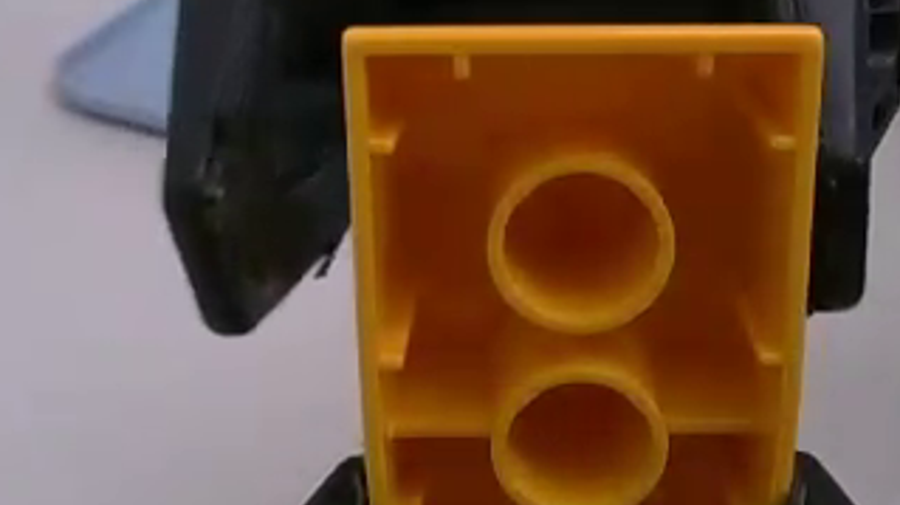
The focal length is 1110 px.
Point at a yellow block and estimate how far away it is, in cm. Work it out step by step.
Position in the image: (579, 198)
Edge pixels: (365, 407), (797, 407)
Size in pixels = 797 - 365 = 432 px
Physical size ≈ 3.2 cm
Distance = focal length · physical size / size in pixels = 1110 · 3.2 / 432 = 8.2 cm
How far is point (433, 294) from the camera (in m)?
0.085
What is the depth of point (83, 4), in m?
0.666
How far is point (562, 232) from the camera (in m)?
0.085
